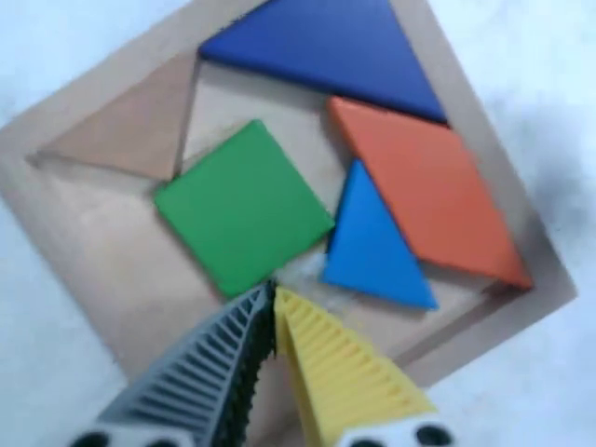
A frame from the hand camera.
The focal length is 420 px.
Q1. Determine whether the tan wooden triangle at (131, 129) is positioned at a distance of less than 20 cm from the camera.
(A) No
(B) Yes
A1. (B) Yes

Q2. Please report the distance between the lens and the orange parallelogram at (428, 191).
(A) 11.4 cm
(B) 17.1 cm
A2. (A) 11.4 cm

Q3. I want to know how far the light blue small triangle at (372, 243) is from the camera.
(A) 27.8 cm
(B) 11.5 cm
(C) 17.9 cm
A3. (B) 11.5 cm

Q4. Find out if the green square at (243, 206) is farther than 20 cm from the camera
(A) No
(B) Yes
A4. (A) No

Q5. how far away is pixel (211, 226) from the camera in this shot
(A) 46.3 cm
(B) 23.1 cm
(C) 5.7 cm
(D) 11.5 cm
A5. (D) 11.5 cm

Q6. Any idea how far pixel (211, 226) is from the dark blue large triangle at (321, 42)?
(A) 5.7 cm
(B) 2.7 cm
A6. (A) 5.7 cm

